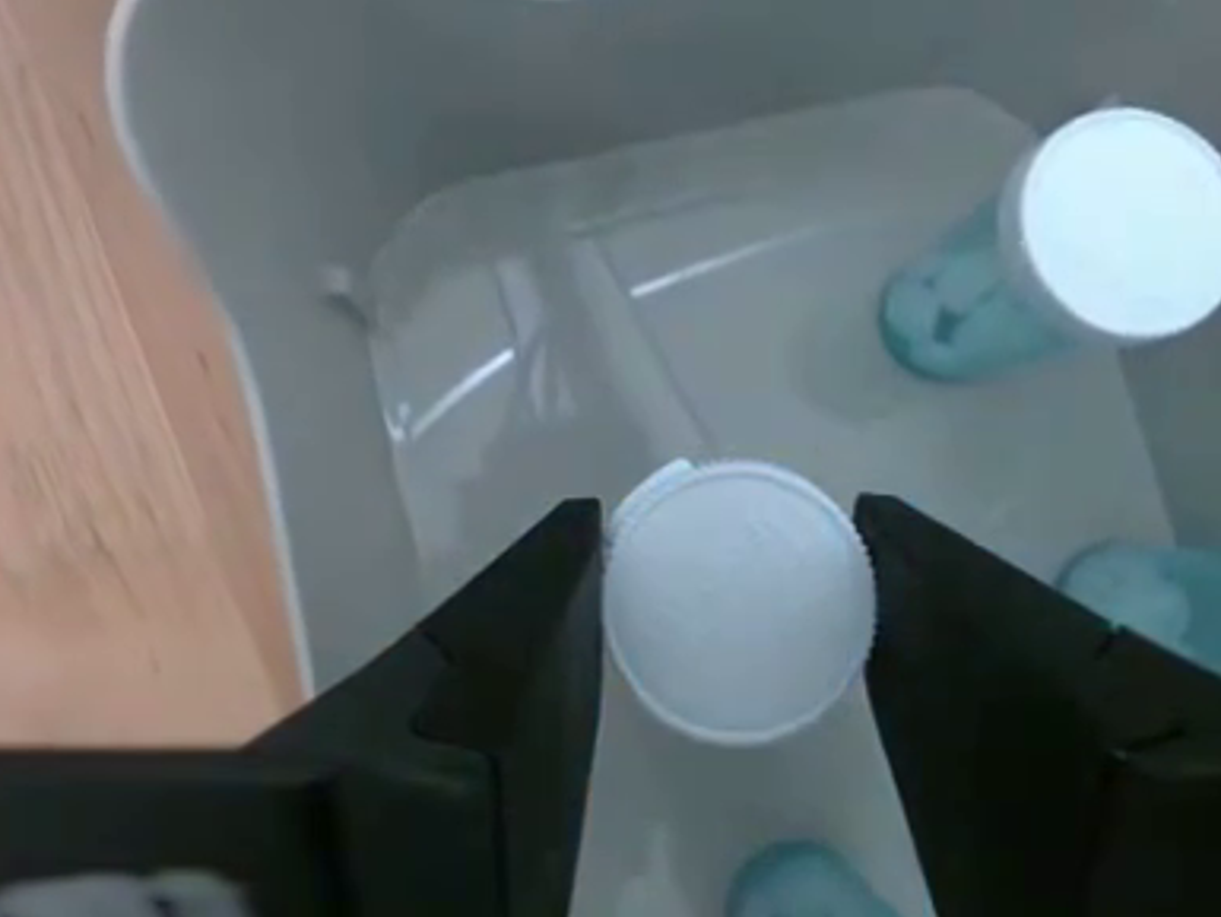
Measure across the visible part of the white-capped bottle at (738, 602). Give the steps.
Physical size ≈ 2.8 cm
Opposite edges: (738, 461), (738, 747)
Size in the image = 747 − 461 = 286 px
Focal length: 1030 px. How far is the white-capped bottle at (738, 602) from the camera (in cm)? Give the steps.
Depth = focal length × physical size ÷ size in the image = 1030 × 2.8 ÷ 286 = 10.1 cm
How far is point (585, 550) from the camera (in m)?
0.091
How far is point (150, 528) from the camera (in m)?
0.165
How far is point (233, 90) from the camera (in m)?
0.112
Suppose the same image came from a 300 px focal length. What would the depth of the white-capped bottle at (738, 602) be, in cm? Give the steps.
Depth = focal length × physical size ÷ size in the image = 300 × 2.8 ÷ 286 = 2.9 cm
